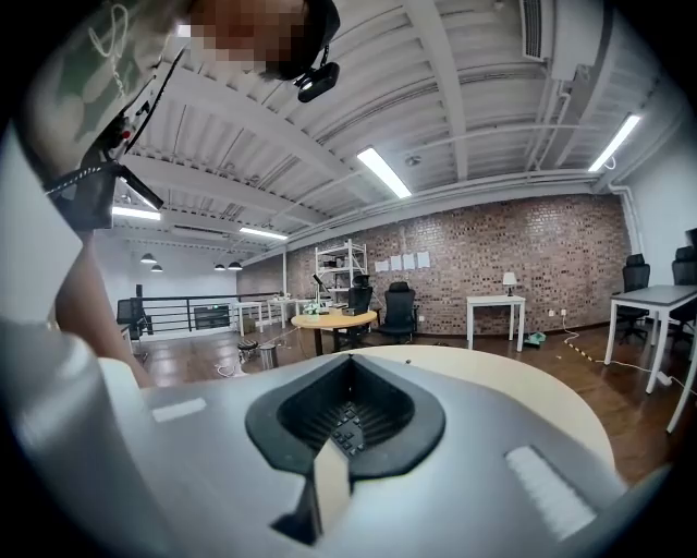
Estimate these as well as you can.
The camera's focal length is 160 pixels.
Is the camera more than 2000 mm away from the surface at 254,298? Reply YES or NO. YES
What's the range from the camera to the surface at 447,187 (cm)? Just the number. 222.1
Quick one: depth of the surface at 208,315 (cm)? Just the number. 426.5
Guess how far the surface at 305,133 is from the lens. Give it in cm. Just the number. 161.4
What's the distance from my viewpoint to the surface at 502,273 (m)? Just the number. 2.137
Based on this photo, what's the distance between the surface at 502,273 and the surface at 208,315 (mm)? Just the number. 7654
